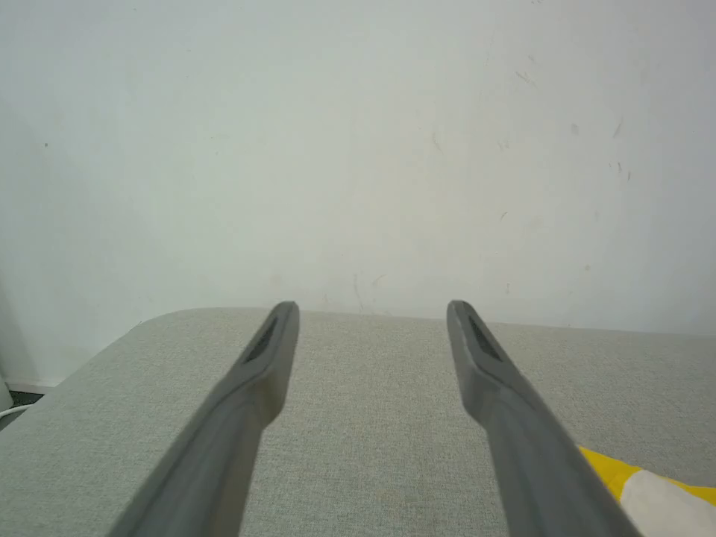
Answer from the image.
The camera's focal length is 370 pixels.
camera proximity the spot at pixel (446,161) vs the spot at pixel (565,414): the spot at pixel (565,414)
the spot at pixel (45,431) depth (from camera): 33 cm
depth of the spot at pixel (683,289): 58 cm
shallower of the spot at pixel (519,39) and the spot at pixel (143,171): the spot at pixel (519,39)
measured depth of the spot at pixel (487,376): 7 cm
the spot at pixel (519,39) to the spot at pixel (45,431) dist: 68 cm
